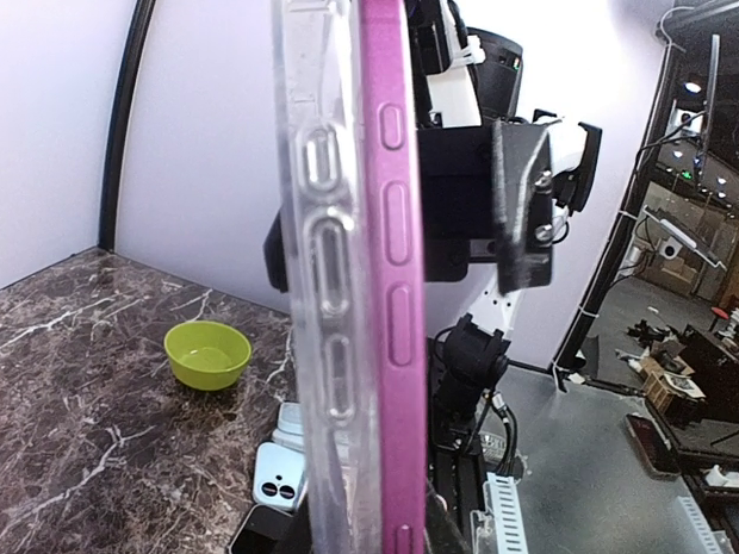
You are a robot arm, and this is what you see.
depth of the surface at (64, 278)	0.587m
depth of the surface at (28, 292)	0.508m
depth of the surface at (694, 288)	5.180m
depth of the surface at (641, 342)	3.444m
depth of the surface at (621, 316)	4.043m
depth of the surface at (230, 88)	0.680m
